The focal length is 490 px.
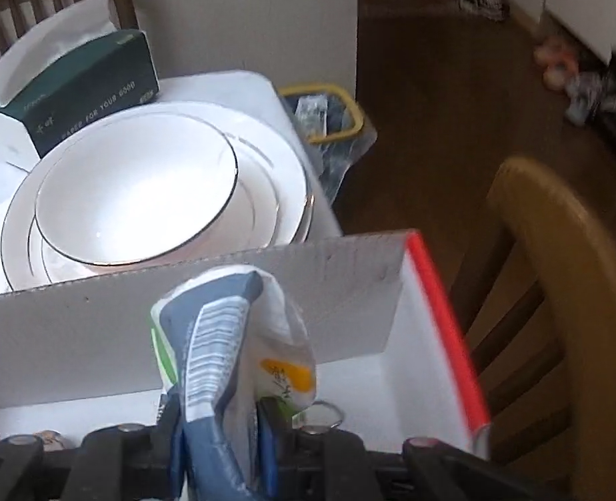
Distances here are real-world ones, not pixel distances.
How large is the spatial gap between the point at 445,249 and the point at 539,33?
156.0 cm

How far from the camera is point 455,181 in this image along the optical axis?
1.454 metres

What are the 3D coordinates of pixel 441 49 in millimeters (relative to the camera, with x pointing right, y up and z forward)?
(598, 865, 1984)

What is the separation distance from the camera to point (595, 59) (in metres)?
1.819

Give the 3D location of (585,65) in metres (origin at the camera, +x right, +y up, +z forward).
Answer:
(1.256, 0.827, 1.851)

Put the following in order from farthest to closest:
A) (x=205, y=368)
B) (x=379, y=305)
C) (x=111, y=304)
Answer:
(x=379, y=305) > (x=111, y=304) > (x=205, y=368)

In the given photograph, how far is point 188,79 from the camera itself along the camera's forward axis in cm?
47.6

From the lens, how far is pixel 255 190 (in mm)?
314

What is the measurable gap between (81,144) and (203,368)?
8.83 inches

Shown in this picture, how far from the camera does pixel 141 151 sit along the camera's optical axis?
287 millimetres

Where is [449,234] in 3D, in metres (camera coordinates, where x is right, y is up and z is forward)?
(0.388, 0.047, 1.322)

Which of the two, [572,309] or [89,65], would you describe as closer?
[572,309]

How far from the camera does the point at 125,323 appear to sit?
217 millimetres

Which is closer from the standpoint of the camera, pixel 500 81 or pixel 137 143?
pixel 137 143

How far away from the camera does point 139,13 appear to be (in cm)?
100.3

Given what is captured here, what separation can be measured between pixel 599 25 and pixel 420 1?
0.949m

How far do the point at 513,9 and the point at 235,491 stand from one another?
275.5cm

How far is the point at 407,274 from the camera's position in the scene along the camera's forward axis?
21.5 centimetres

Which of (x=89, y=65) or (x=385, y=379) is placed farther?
(x=89, y=65)

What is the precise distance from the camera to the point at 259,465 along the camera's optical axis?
4.00 inches

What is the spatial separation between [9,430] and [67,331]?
106 millimetres

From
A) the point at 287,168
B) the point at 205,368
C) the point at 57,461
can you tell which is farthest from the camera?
the point at 287,168

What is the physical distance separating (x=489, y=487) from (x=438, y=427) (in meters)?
0.124
